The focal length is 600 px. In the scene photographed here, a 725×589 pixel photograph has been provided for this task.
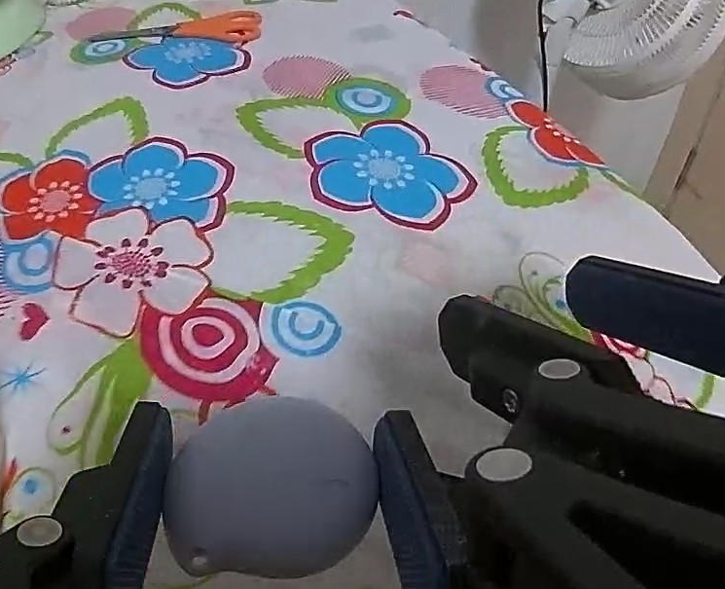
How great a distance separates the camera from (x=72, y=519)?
3.05 inches

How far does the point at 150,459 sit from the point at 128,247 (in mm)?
168

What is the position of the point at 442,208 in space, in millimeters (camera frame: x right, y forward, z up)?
(38, 277, 39)

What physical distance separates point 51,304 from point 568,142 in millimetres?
285

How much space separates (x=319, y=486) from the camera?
10.8 centimetres

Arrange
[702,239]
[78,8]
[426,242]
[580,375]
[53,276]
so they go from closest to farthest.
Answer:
[580,375] < [53,276] < [426,242] < [78,8] < [702,239]

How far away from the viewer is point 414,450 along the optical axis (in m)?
0.104

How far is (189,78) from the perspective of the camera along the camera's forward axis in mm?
340

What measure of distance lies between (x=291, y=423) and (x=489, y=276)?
0.507ft

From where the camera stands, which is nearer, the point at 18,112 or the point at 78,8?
the point at 18,112

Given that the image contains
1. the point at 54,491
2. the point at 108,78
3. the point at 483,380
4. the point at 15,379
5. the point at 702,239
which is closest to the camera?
the point at 483,380

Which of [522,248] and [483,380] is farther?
[522,248]

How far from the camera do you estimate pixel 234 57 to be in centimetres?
36.0

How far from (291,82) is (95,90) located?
12.3 cm

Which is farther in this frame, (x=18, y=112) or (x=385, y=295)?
(x=18, y=112)

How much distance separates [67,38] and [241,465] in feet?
1.322

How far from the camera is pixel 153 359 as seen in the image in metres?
0.210

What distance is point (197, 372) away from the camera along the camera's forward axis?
208mm

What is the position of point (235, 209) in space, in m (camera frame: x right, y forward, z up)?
(-0.057, 0.266, 0.038)

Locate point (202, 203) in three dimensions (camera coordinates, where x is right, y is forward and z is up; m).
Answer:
(-0.073, 0.266, 0.042)

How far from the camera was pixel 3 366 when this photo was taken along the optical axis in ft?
0.651

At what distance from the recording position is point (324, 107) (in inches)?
12.89

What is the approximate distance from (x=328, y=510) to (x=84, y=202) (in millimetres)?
218
